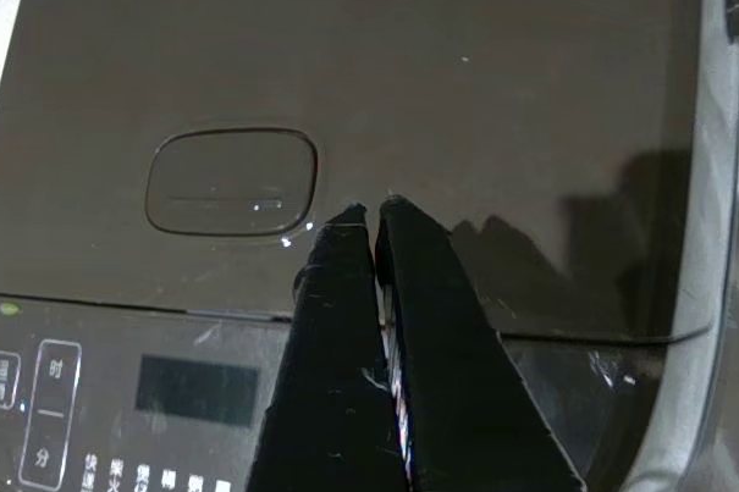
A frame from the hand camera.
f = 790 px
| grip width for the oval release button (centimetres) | 3.4 |
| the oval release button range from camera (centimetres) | 23.3 |
